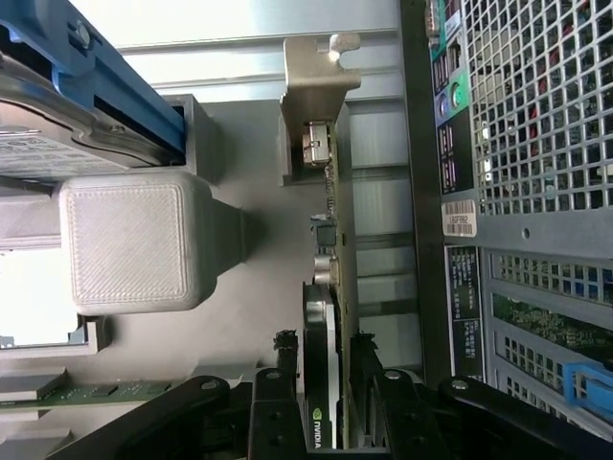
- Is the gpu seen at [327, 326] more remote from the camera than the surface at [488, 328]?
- No.
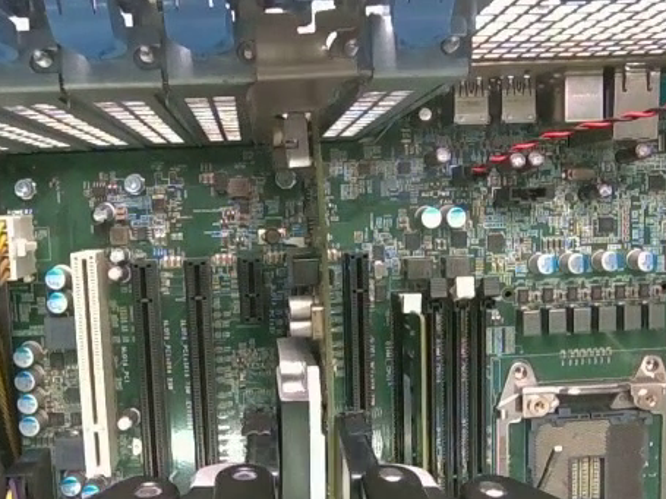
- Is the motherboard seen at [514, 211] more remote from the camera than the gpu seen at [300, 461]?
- Yes.
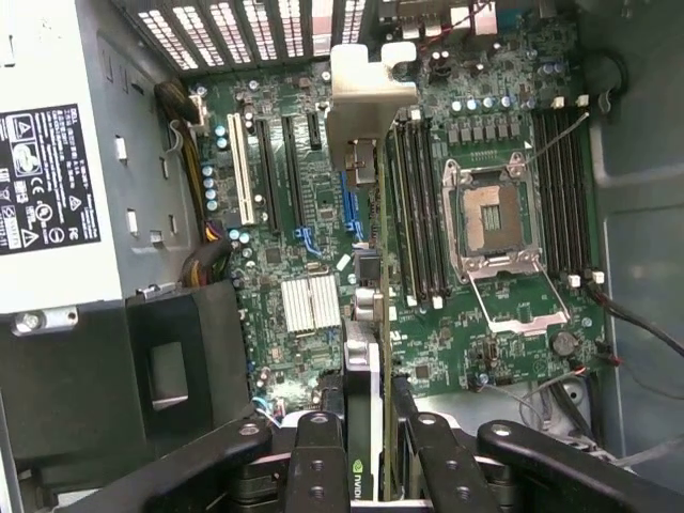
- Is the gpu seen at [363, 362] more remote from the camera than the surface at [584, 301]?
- No.
